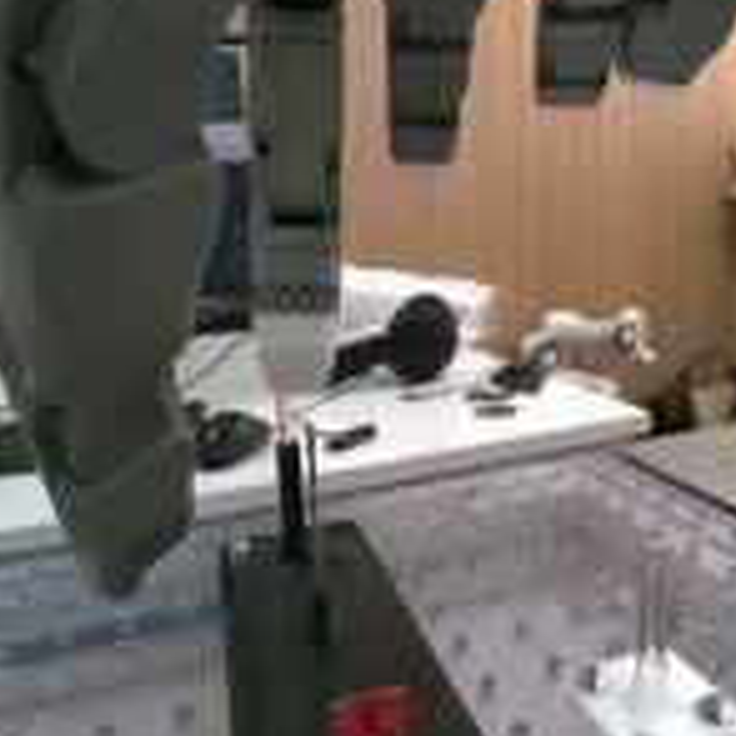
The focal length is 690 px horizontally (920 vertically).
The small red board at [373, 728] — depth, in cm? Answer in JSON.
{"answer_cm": 18}
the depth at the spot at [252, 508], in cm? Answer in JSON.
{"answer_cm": 67}
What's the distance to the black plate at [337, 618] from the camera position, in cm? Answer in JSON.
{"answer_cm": 26}
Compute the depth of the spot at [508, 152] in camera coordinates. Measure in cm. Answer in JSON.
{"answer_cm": 267}
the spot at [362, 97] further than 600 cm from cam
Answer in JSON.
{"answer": false}
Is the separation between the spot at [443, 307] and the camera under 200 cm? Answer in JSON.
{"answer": true}
